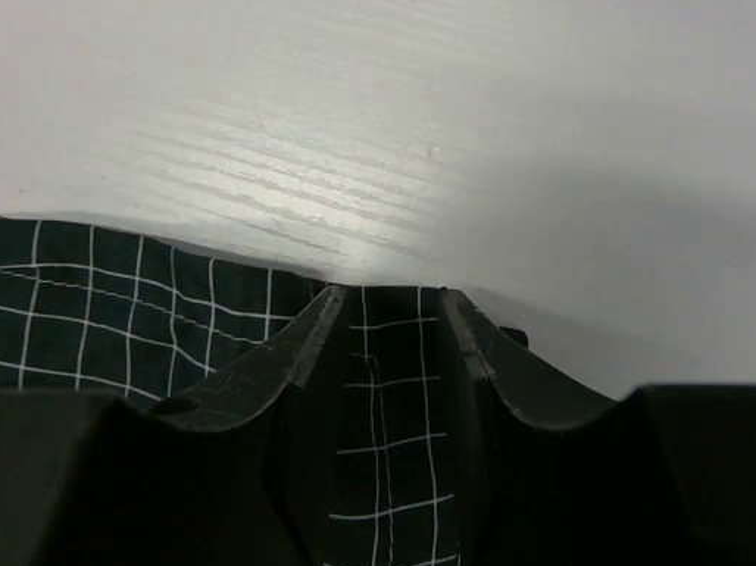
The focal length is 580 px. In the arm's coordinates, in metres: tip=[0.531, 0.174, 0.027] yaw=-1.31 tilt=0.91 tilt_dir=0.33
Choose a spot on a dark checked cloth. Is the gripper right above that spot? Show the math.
Dark checked cloth: pixel (50, 305)
Going straight down, the gripper lands at: (395, 295)
Gap right in the image ≈ -0.104 m
Gap up in the image ≈ -0.003 m
Image right, in the arm's axes = (cos(yaw), sin(yaw)) = (cos(-1.31), sin(-1.31)) = (0.258, -0.966)
Image up, in the arm's axes = (-sin(yaw), cos(yaw)) = (0.966, 0.258)
Move = gap right × image right + gap up × image up = -0.104 × (0.258, -0.966) + (-0.003) × (0.966, 0.258) = (-0.030, 0.100) m
Target = tip + move = (0.531, 0.174) + (-0.030, 0.100) = (0.501, 0.274) m
Length of the move = √((-0.030)² + 0.100²) = 0.104 m
Lined up (within 0.02 m)? 0.104 ≥ 0.02, so no
